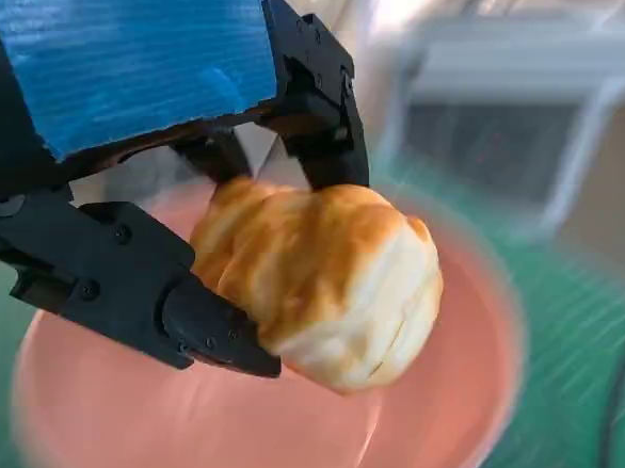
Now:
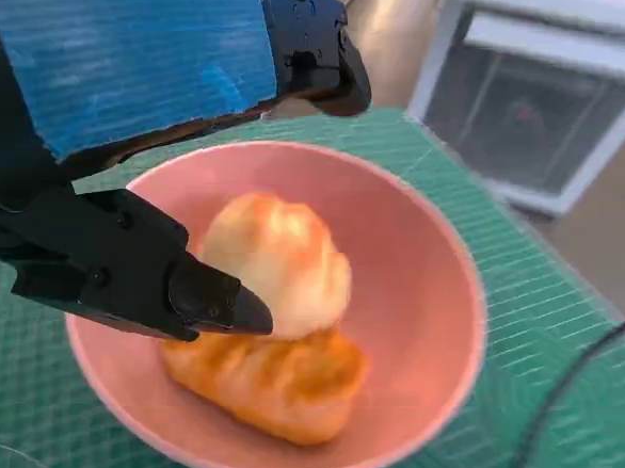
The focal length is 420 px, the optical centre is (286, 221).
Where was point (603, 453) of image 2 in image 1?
out of view
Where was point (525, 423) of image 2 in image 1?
[591, 445]
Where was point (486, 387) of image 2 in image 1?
[533, 409]
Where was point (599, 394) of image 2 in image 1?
out of view
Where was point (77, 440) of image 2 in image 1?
out of view
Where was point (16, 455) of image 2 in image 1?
out of view
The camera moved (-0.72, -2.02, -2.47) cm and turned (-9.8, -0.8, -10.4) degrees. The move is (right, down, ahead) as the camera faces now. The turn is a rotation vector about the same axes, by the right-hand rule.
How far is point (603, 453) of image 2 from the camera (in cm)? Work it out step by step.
Same point in image 1: out of view, so can't triangulate
Depth ≈ 24.9 cm
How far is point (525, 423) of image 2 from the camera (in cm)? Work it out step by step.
Same point in image 1: (591, 445)
Lens distortion: small
Without the rotation = (591, 445) rotated by (9.8, 0.8, 10.4) degrees = (539, 408)
Parallax in y = 408 - 423 = -15 px
Pixels from centre = 408 - 221 = 187 px
Depth = (focal length × move down - pixels from centre × move ahead) / parallax = (420 × (-2.02) - 187 × (-2.47)) / (-15) = (-848.4 - (-461.89)) / (-15) = -386.51 / (-15) = 25.8 cm
